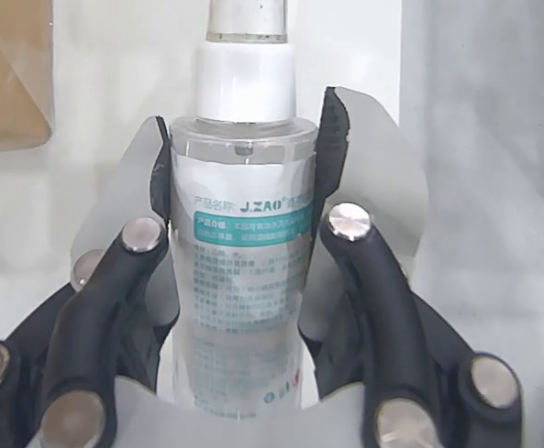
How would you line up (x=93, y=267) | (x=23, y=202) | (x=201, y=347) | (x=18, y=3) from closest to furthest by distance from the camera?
1. (x=93, y=267)
2. (x=201, y=347)
3. (x=18, y=3)
4. (x=23, y=202)

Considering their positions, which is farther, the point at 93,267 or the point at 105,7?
the point at 105,7

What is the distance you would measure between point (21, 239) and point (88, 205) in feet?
0.119

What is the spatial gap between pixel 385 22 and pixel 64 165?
15.0 cm

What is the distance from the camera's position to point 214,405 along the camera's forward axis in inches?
4.93

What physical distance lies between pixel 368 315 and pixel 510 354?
817 millimetres

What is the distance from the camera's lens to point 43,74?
0.180 m

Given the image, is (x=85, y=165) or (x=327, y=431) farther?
(x=85, y=165)

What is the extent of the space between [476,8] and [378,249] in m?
0.794

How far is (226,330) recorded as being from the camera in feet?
0.381

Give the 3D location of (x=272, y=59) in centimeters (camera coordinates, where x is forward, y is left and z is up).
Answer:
(10.1, 0.1, 3.9)

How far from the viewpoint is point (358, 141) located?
0.102 metres

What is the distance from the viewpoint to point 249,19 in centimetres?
9.8

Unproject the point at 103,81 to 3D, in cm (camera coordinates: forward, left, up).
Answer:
(18.4, 7.6, 6.1)

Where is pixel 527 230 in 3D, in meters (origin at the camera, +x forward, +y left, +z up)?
(0.748, -0.418, -0.012)

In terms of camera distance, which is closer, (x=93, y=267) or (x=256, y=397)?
(x=93, y=267)

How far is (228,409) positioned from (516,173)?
0.752 meters

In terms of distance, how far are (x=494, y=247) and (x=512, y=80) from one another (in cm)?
28.2

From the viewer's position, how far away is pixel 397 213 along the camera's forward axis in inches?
3.83

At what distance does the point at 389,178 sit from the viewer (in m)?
0.099

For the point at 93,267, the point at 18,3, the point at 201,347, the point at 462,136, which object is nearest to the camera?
the point at 93,267

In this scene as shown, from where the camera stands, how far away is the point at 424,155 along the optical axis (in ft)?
2.458

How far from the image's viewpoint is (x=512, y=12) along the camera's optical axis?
70.0 centimetres
